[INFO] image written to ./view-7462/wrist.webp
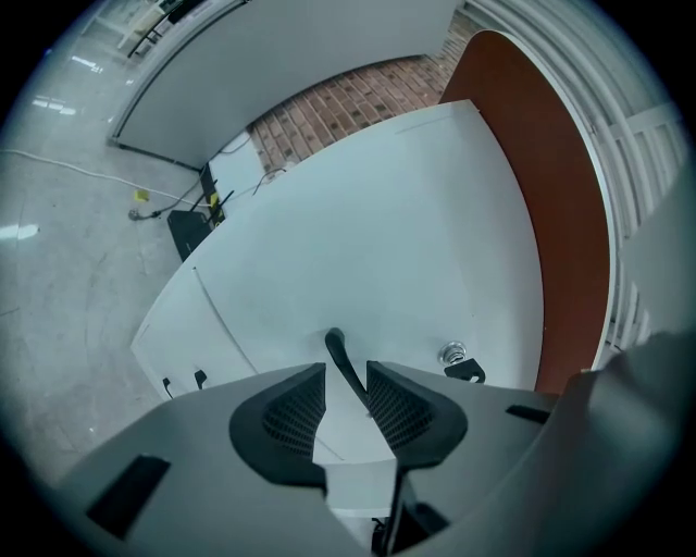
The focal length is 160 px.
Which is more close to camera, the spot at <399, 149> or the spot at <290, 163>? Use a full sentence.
When the spot at <399, 149> and the spot at <290, 163> are compared by distance to the camera, the closer is the spot at <399, 149>.
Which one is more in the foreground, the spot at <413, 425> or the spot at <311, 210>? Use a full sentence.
Comparing the spot at <413, 425> with the spot at <311, 210>, the nearer to the camera is the spot at <413, 425>.
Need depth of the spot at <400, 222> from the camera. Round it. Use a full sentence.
The camera is separated from the spot at <400, 222> by 4 in.
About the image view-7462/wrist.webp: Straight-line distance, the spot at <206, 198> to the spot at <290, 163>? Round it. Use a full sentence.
Going straight from the spot at <206, 198> to the spot at <290, 163> covers 19 in.
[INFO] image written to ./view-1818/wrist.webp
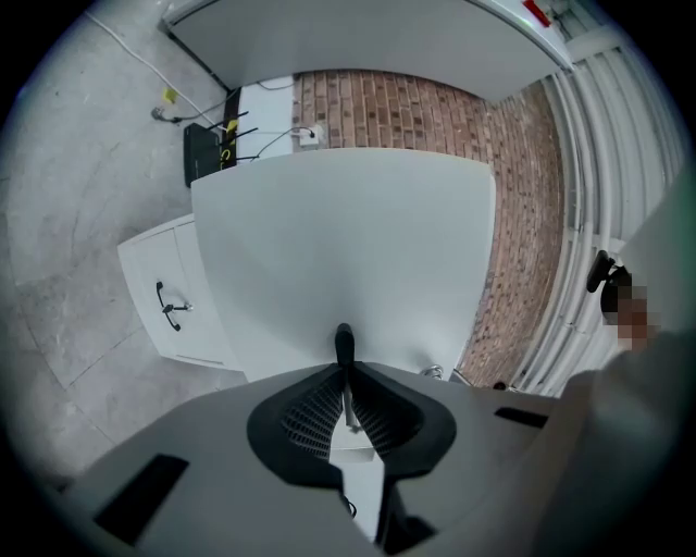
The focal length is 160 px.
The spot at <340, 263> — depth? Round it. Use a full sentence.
In this image, the depth of the spot at <340, 263> is roughly 4 in.
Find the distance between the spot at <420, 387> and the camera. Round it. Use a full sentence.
The camera is separated from the spot at <420, 387> by 3 in.
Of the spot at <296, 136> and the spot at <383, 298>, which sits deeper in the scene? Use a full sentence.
Out of the spot at <296, 136> and the spot at <383, 298>, the one further from the camera is the spot at <296, 136>.
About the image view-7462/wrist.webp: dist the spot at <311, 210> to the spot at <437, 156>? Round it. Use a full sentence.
From the spot at <311, 210> to the spot at <437, 156> it is 4 in.
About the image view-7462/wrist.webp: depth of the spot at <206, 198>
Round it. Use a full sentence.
The distance between the lens and the spot at <206, 198> is 25 in.
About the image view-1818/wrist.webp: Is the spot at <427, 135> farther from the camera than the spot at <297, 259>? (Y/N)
Y
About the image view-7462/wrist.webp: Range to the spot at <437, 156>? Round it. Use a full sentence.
Along the camera's viewing axis, the spot at <437, 156> is 4 in out.
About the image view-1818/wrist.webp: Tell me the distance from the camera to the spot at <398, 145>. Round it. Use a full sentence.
Looking through the camera, the spot at <398, 145> is about 26 in away.
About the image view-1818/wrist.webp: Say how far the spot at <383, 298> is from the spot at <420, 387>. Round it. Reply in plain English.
Straight-line distance, the spot at <383, 298> to the spot at <420, 387>: 2 in.
